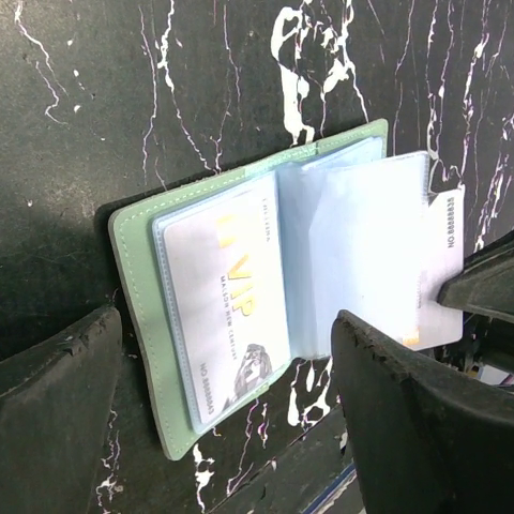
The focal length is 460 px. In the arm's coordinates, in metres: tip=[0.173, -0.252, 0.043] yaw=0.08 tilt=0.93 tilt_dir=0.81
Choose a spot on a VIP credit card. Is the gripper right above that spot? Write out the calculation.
VIP credit card: at (236, 300)
Spot straight below the gripper: (183, 299)
Gap right in the picture: about 0.026 m
Gap up in the picture: about -0.007 m
Picture right, in the arm's axes = (cos(yaw), sin(yaw)) = (cos(0.08), sin(0.08)) = (0.997, 0.080)
Picture up, in the arm's axes = (-sin(yaw), cos(yaw)) = (-0.080, 0.997)
Move = gap right * picture right + gap up * picture up = 0.026 * (0.997, 0.080) + (-0.007) * (-0.080, 0.997) = (0.026, -0.005) m
New position = tip + move = (0.173, -0.252) + (0.026, -0.005) = (0.199, -0.257) m
Length of the move = sqrt(0.026^2 + (-0.005)^2) = 0.026 m
Lined up (within 0.02 m)? 0.026 >= 0.02, so no
